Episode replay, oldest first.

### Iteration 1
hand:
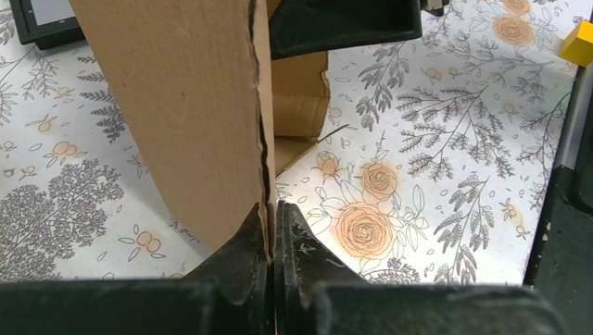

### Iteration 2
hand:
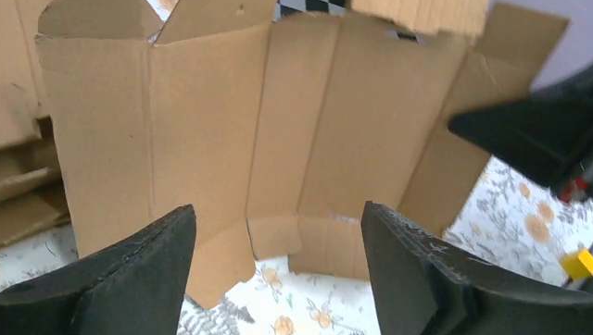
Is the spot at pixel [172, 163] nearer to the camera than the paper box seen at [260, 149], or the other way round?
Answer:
spot at pixel [172, 163]
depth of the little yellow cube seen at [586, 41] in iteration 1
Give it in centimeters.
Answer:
35.2
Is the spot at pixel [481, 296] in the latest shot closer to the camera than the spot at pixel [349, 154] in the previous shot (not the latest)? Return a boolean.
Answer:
true
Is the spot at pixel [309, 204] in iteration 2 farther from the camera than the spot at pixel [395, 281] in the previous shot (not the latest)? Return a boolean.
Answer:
true
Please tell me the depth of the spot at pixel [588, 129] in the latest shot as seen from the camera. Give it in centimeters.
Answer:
24.7
